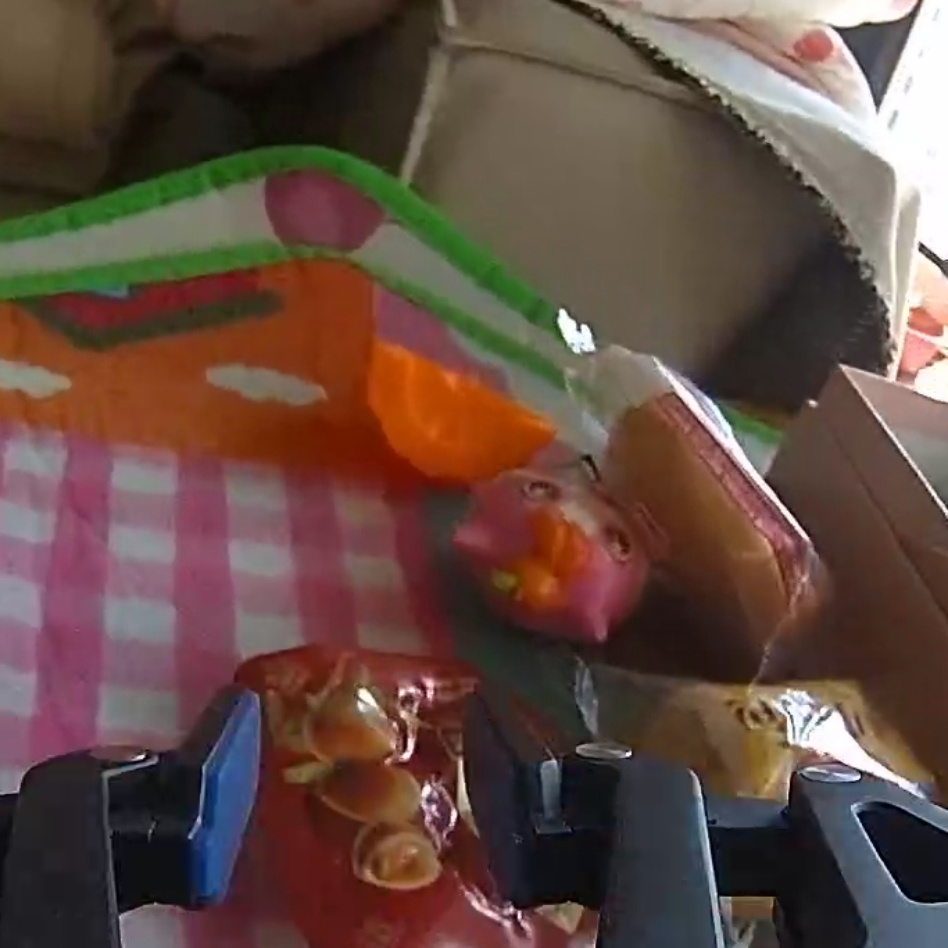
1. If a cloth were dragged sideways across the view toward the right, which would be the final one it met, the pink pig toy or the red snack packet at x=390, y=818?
the pink pig toy
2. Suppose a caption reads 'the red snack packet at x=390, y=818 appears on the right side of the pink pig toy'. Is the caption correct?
no
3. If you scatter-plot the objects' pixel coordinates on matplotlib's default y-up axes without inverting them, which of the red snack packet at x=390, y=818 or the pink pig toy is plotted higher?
the red snack packet
